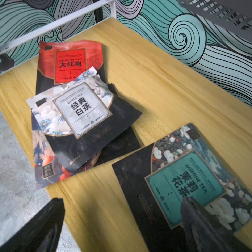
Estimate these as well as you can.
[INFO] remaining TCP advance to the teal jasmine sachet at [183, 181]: 2.1 cm
